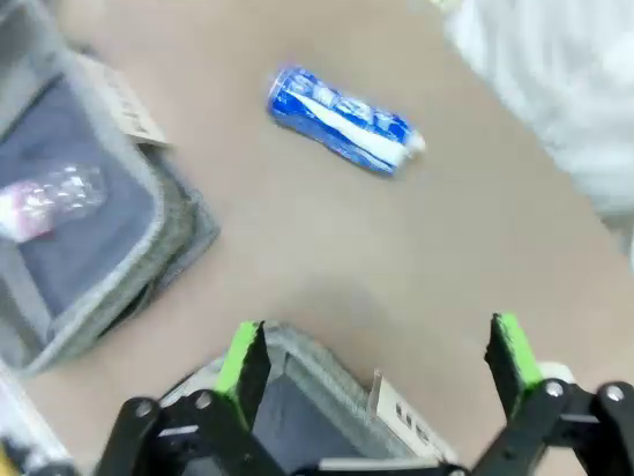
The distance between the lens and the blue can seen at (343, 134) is 35.1 cm.
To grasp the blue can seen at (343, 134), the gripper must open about 5.4 cm.
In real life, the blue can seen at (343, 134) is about 13.6 cm long.
